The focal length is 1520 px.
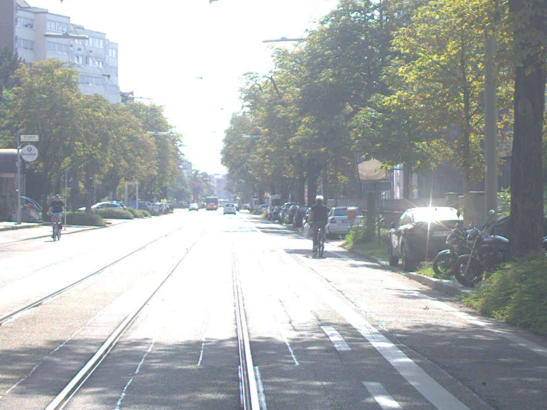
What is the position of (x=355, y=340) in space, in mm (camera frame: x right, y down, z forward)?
(935, 1535, 17306)

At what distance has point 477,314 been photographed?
2318 cm

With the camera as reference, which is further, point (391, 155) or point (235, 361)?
point (391, 155)

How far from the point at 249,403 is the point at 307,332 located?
258 inches

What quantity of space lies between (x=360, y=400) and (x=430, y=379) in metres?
1.72

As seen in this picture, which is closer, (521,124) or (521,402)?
(521,402)

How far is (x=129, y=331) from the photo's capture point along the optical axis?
1828 centimetres

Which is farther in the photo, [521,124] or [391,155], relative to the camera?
[391,155]

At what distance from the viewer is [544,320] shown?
20.4m

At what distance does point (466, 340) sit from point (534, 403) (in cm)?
578

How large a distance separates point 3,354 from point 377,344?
4.11m

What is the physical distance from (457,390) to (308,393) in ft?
4.41

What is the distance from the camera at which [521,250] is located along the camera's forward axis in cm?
2762

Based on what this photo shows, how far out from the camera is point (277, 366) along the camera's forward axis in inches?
573

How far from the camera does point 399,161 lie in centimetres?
4325

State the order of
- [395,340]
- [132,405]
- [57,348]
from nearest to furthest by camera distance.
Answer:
1. [132,405]
2. [57,348]
3. [395,340]

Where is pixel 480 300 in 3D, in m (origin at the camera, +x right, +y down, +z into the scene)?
(3.45, 1.58, 25.31)

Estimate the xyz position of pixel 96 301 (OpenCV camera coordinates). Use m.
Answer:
(-2.73, 1.48, 23.57)

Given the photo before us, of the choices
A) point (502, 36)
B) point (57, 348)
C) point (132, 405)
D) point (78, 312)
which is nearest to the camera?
point (132, 405)

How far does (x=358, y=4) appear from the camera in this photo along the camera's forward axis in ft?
180

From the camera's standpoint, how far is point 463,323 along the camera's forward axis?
20884 mm

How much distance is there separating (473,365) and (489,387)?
71.0 inches

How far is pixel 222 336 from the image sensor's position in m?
17.7
